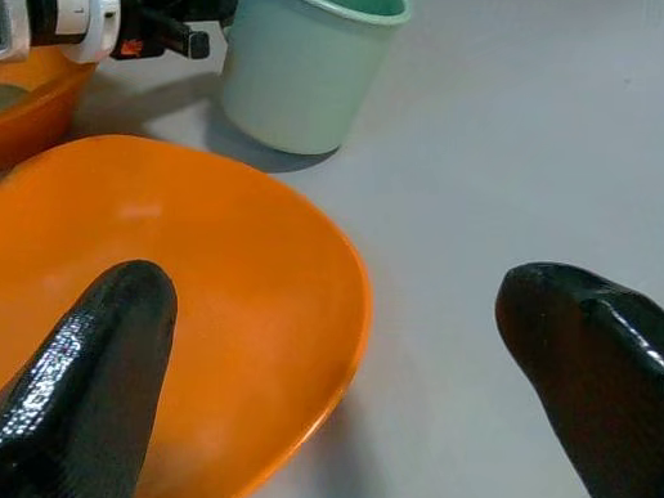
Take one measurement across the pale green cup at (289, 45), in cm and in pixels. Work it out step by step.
Physical size ≈ 7.7 cm
Opposite edges: (229, 33), (379, 65)
Size in the image = sqrt((379 - 229)^2 + (65 - 33)^2) = 153 px
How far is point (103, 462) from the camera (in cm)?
6.7
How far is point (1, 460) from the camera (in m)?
0.055
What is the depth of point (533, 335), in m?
0.091
